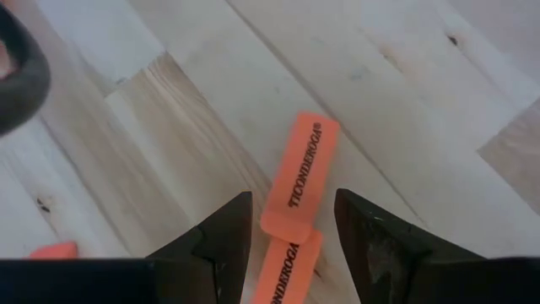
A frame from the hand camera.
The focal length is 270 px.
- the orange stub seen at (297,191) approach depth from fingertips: 0.8 cm
